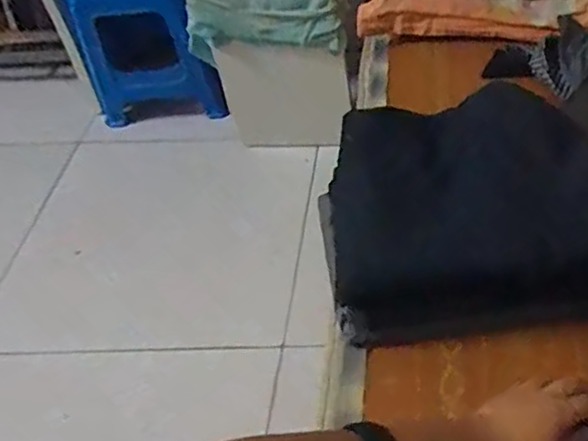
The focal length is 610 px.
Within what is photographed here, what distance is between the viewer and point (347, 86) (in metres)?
1.392

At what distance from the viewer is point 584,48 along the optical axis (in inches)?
40.75

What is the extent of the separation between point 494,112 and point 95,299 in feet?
4.038

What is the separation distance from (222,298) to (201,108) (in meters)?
0.497

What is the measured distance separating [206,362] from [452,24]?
809 millimetres

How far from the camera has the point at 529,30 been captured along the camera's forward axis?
115.3 centimetres

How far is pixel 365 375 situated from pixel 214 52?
0.907 metres

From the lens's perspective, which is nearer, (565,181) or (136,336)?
(565,181)

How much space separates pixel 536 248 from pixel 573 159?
0.123 metres

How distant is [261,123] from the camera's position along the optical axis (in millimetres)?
1552

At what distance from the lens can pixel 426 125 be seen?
756 millimetres

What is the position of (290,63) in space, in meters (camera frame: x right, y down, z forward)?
(0.002, -0.348, 1.395)

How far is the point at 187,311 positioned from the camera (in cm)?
167.7

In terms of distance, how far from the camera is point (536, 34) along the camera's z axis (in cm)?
115.2

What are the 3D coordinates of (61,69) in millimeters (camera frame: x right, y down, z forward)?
(-631, -425, 1944)

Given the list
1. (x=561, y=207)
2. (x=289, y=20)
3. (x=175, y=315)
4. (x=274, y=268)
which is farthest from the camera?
(x=175, y=315)

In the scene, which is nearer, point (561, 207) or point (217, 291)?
point (561, 207)

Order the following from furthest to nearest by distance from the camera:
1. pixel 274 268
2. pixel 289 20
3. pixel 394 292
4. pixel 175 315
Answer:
pixel 175 315
pixel 274 268
pixel 289 20
pixel 394 292

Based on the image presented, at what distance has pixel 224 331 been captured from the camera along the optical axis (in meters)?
1.644

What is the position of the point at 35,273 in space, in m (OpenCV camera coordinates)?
(-0.573, 0.125, 1.581)

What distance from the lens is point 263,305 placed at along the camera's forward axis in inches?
61.46

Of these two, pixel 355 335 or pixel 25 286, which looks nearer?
pixel 355 335

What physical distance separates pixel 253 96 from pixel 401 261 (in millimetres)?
902
